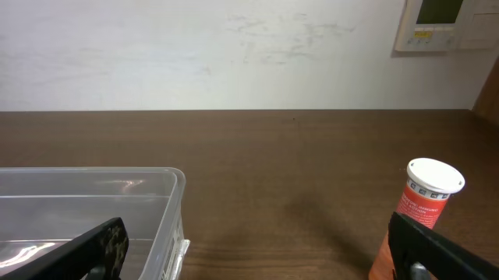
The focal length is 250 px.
> Figure out the distance from the fingertips to the container @ (58, 201). Roughly is fine.
~0.26 m.
> In this picture, the round white lid is left of the gripper or right?
Right.
> What is the remaining forward travel for the fingers to reach the round white lid? Roughly is fine.
~0.08 m.
